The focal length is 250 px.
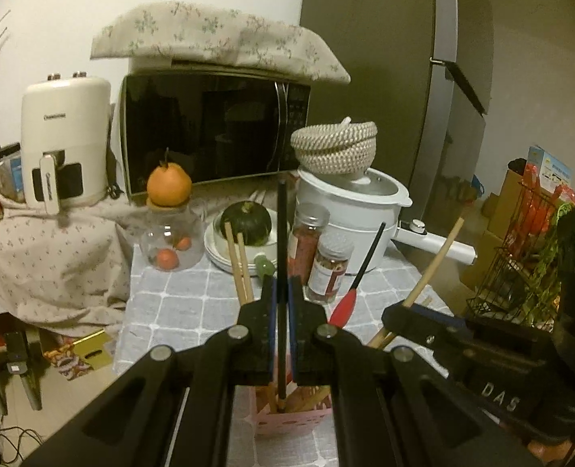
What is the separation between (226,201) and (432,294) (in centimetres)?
54.1

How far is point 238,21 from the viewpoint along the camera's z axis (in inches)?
13.73

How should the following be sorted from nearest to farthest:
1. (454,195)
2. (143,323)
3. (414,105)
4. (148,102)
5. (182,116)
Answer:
(143,323) → (148,102) → (182,116) → (414,105) → (454,195)

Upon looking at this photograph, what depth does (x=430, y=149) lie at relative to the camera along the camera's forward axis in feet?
1.746

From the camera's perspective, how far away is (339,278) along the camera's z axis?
0.397 meters

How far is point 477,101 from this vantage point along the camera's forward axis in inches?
24.99

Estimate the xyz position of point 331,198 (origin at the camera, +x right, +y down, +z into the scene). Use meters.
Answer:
(0.075, -0.059, 0.414)

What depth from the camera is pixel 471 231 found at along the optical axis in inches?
63.03

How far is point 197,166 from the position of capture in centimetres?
48.6

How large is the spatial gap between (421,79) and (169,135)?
0.619 meters

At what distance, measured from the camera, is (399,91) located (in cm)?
54.5

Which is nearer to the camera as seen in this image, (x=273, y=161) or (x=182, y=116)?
(x=182, y=116)

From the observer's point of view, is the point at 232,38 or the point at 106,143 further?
the point at 106,143

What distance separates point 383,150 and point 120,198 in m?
0.701

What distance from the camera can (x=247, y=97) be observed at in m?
0.475

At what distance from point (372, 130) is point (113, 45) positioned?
47.5cm

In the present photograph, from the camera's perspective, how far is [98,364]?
1.486 ft

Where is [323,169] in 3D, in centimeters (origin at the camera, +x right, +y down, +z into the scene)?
(6.5, -11.5, 43.7)

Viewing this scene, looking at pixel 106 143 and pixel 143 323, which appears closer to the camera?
pixel 143 323

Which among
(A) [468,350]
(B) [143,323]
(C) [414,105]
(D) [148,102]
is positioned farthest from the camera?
(C) [414,105]

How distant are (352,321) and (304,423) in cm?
22.7

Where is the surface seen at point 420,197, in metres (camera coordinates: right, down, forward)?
(0.356, -0.092, 0.591)

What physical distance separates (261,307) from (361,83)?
0.759m
